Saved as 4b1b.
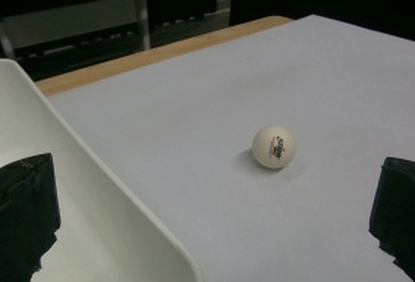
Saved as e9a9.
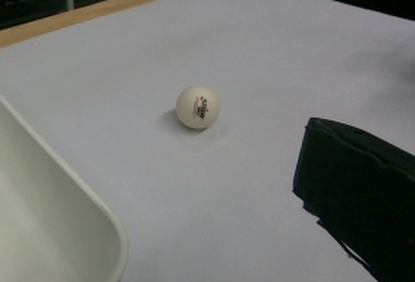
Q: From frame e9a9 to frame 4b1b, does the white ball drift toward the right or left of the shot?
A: right
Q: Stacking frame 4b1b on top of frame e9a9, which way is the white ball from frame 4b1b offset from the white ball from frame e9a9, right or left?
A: right
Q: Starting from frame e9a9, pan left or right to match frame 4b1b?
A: left
